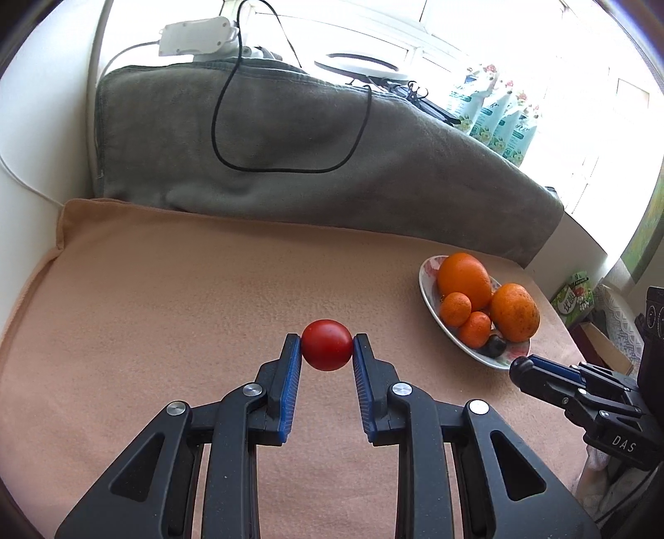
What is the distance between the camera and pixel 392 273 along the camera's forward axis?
31.2 cm

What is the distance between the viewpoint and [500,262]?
16.85 inches

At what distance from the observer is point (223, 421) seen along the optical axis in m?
0.062

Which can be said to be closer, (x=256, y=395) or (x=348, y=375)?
(x=256, y=395)

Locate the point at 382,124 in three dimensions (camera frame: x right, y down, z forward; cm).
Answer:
(6.2, -17.3, 25.0)

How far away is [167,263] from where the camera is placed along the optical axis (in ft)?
0.744

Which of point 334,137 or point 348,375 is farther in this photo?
point 334,137

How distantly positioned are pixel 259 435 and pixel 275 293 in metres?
0.182

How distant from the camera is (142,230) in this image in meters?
0.246

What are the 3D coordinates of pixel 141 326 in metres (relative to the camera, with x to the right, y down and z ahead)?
(-0.157, 0.043, 0.171)

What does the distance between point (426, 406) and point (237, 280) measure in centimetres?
21.3

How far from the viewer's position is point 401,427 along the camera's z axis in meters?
0.066

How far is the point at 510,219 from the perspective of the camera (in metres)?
0.371

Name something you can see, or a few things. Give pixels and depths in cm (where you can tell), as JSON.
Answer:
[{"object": "plate", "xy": [427, 290], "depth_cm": 27.4}, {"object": "peach cloth", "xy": [186, 299], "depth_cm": 20.6}, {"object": "small red tomato", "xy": [326, 344], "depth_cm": 11.2}, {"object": "looped black cable", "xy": [290, 170]}]

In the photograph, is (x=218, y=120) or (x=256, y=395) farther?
(x=218, y=120)

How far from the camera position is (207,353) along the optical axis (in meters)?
0.177

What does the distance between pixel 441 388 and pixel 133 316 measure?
0.286 meters

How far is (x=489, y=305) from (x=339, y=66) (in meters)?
0.528
